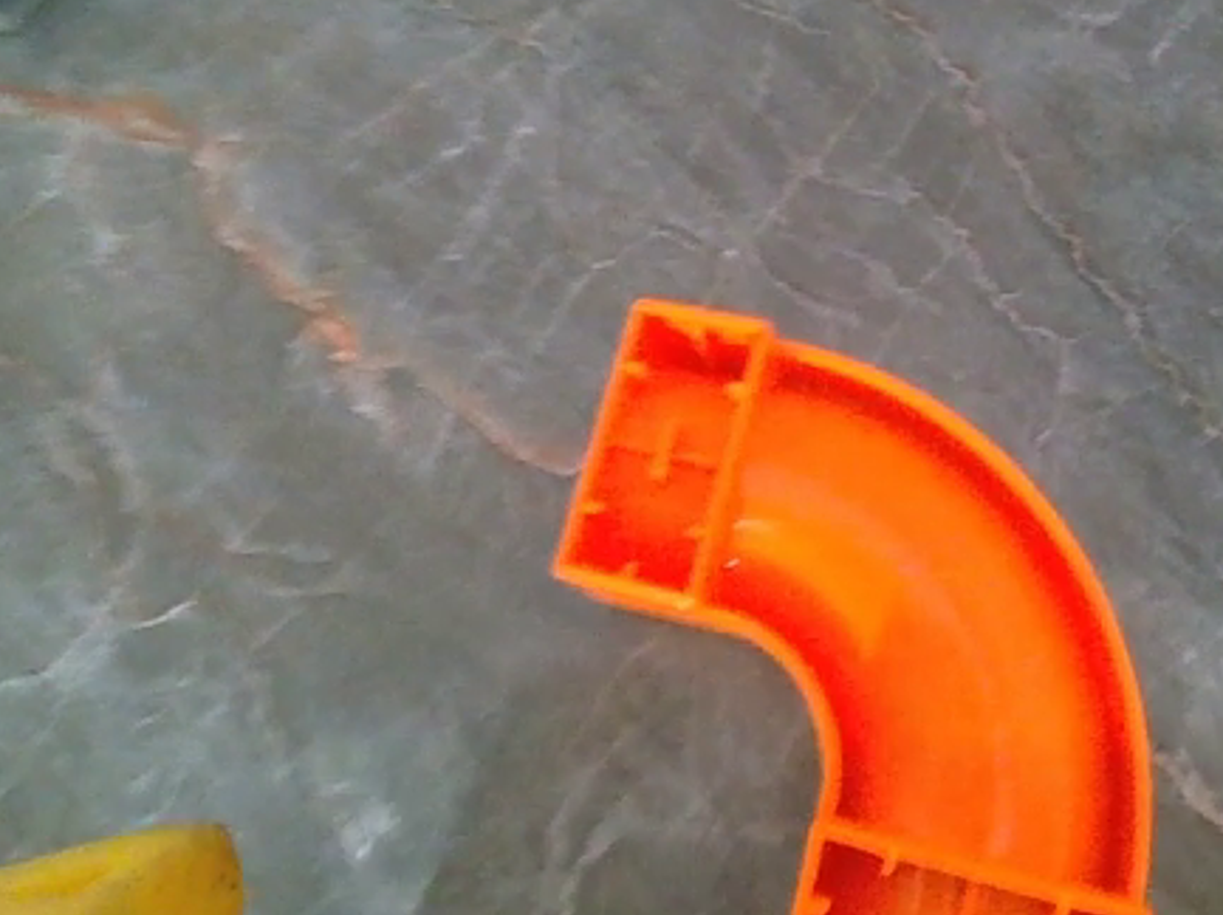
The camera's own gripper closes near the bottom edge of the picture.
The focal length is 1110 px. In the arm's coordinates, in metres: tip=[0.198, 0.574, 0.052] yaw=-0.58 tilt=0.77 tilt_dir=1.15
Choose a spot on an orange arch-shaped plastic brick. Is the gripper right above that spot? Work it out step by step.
Orange arch-shaped plastic brick: at (868, 713)
Going straight down, the gripper lands at: (776, 872)
Error right in the image ≈ 0.009 m
Error up in the image ≈ 0.015 m
Image right, in the arm's axes = (cos(yaw), sin(yaw)) = (cos(-0.58), sin(-0.58)) = (0.836, -0.548)
Image up, in the arm's axes = (-sin(yaw), cos(yaw)) = (0.548, 0.836)
Move = error right × image right + error up × image up = 0.009 × (0.836, -0.548) + 0.015 × (0.548, 0.836) = (0.016, 0.008) m
New position = tip + move = (0.198, 0.574) + (0.016, 0.008) = (0.214, 0.582) m
Length of the move = √(0.016² + 0.008²) = 0.018 m
Lined up (within 0.02 m)? 0.018 < 0.02, so yes
